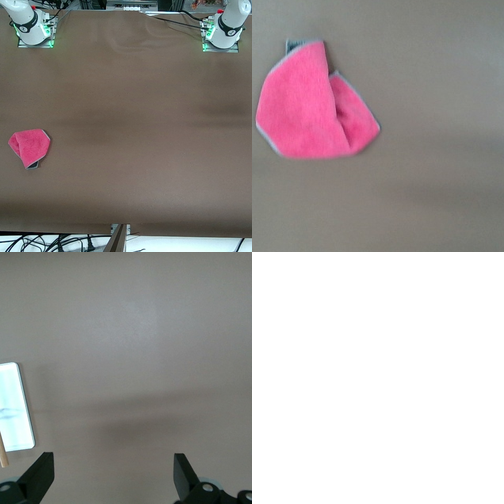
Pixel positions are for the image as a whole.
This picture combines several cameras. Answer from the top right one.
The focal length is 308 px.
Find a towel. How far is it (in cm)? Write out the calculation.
Pixel: (314, 106)
Opposite edges: (276, 64), (339, 156)
Size in the image = sqrt((339 - 276)^2 + (156 - 64)^2) = 112 px
Actual size: about 17.1 cm
Distance = focal length * actual size / size in the image = 308 * 17.1 / 112 = 47.0 cm
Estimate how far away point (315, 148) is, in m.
0.501
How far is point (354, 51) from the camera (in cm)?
47.4
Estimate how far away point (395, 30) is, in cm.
46.5
